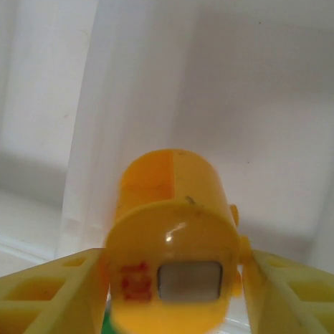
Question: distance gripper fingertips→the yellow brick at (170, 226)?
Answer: 2.8 cm

